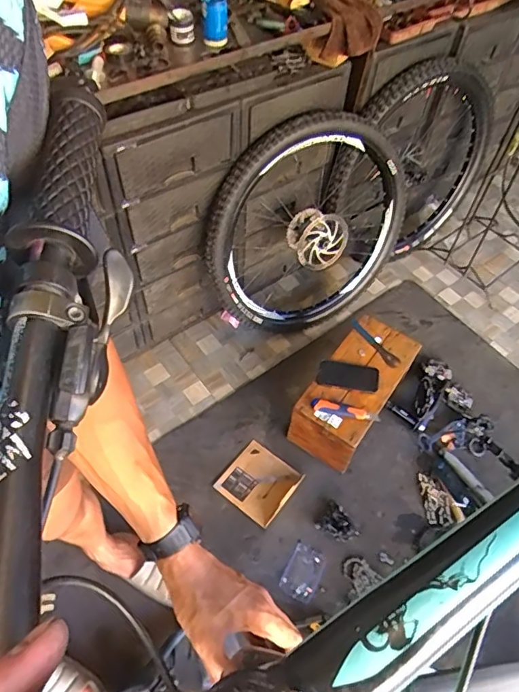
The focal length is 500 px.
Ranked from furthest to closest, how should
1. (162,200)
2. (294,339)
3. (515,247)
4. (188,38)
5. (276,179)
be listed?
(515,247)
(294,339)
(276,179)
(162,200)
(188,38)

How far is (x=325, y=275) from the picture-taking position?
197.2 cm

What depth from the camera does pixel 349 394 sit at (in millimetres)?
1419

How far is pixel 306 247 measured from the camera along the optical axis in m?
1.586

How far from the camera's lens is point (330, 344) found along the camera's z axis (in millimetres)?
1738

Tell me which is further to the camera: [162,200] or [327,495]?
[327,495]

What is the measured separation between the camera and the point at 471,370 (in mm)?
1736

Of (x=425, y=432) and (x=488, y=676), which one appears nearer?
(x=488, y=676)

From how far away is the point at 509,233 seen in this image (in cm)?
219.0

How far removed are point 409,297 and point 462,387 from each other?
43.4 cm

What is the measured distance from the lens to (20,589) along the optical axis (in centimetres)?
19.2

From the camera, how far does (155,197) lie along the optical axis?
1.282 meters

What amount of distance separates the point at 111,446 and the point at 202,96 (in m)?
0.944

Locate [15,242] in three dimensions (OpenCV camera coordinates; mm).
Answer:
(-132, -56, 272)

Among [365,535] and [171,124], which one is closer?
[171,124]

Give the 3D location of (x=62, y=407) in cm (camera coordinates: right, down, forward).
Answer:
(-10.5, 3.3, 26.9)

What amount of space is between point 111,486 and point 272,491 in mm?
1061

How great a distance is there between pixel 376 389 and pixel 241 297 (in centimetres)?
49.8

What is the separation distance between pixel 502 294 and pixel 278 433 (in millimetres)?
1103

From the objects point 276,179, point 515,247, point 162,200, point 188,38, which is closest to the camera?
point 188,38

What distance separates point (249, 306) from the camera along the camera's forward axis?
161.0 cm

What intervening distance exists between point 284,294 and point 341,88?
0.785 metres

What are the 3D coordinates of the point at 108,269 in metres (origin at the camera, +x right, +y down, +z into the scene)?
(-0.086, -0.043, 0.285)
